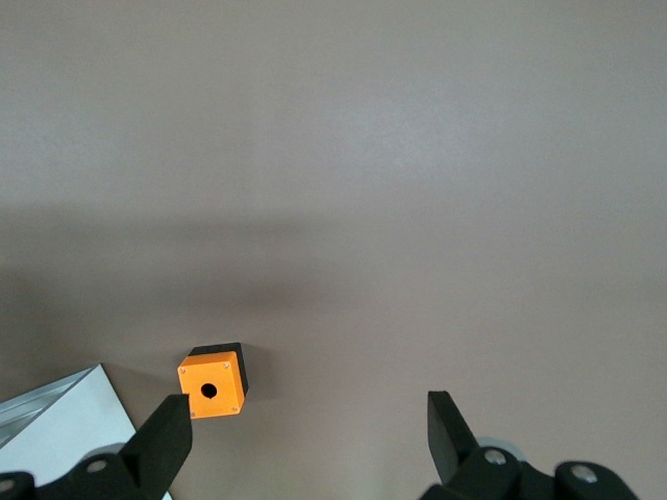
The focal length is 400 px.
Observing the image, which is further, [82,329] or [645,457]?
[645,457]

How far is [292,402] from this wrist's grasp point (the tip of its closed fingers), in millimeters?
487

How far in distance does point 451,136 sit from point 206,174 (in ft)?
1.096

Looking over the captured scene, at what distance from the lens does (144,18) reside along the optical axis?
0.508 meters

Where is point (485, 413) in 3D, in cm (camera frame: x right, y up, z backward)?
(23.1, -25.0, -62.0)

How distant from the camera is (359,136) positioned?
1.765 feet

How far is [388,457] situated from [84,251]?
552 mm

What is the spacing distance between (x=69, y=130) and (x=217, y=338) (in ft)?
1.140

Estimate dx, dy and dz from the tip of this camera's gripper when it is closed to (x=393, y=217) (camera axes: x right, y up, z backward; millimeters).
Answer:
(90, 107, -396)

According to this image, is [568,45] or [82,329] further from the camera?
[82,329]

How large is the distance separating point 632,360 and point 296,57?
25.75 inches

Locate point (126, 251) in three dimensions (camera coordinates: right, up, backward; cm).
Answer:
(-29.7, 0.0, -56.8)

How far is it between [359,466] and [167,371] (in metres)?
0.335

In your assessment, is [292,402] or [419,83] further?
[292,402]

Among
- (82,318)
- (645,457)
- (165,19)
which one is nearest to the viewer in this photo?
(165,19)

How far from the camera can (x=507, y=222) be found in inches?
22.09

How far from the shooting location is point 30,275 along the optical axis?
0.574 meters

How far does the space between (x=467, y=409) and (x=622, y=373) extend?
0.790 feet

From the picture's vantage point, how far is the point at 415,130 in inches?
21.11

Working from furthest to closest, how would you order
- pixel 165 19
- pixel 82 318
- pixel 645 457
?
pixel 645 457
pixel 82 318
pixel 165 19

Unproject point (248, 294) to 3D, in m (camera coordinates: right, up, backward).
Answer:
(-0.126, -0.061, -0.581)

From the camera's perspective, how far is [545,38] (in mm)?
513

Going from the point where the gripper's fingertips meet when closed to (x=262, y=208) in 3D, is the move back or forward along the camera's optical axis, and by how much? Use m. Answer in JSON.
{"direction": "forward", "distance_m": 0.393}

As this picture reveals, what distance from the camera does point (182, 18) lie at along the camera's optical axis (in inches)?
20.00

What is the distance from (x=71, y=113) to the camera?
531 mm

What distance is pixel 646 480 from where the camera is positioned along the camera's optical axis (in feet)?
2.114

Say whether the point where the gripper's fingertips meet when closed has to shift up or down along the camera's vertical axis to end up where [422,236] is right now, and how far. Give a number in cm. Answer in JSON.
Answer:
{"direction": "up", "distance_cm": 8.0}
